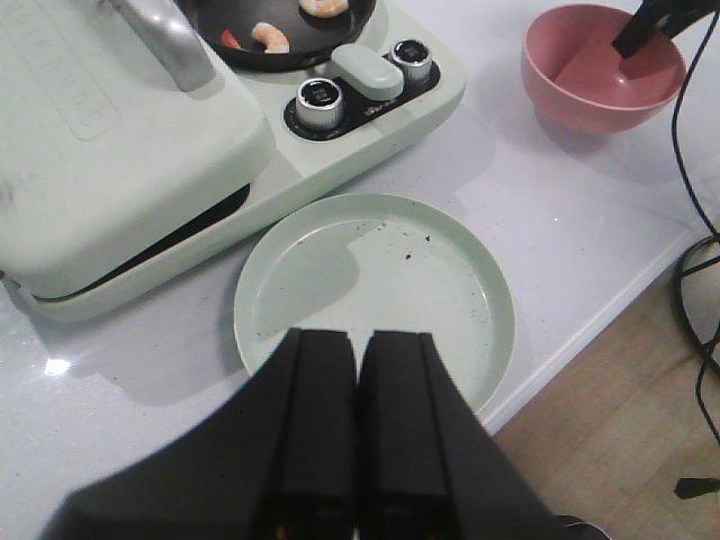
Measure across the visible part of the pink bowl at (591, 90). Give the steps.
True size ~ 12.8 cm
Edge pixels: (524, 45), (674, 95)
Size in the image = sqrt((674 - 524)**2 + (95 - 45)**2) = 158 px
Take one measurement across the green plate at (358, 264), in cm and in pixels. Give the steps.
True size ~ 18.5 cm
Edge pixels: (242, 271), (513, 316)
Size in the image = sqrt((513 - 242)**2 + (316 - 271)**2) = 275 px
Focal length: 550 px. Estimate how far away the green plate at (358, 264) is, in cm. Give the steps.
Distance = focal length * true size / size in the image = 550 * 18.5 / 275 = 37.0 cm
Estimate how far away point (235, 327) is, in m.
0.346
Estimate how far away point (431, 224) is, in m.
0.416
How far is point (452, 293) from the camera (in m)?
0.392
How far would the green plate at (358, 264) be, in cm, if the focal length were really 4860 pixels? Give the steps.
Distance = focal length * true size / size in the image = 4860 * 18.5 / 275 = 326.9 cm
